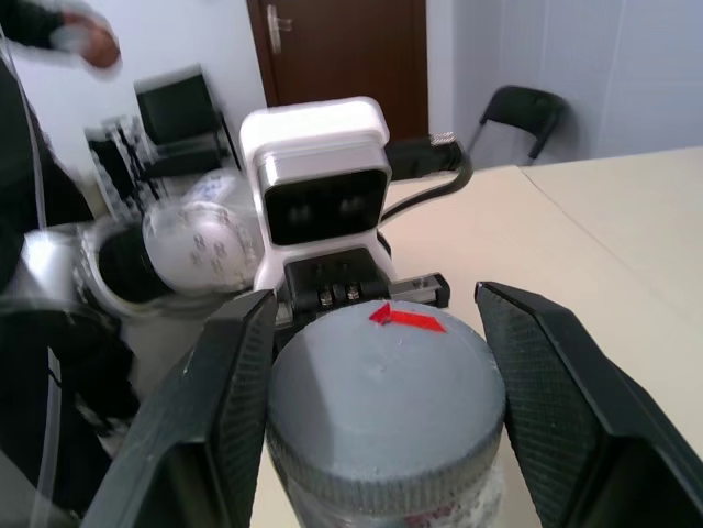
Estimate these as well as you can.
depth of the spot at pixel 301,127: 14.0 centimeters.
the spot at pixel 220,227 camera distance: 22.2 centimeters.
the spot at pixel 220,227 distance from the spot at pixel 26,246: 16.3 centimeters.
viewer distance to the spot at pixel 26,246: 28.7 centimeters.
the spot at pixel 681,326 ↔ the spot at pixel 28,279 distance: 46.7 centimeters.
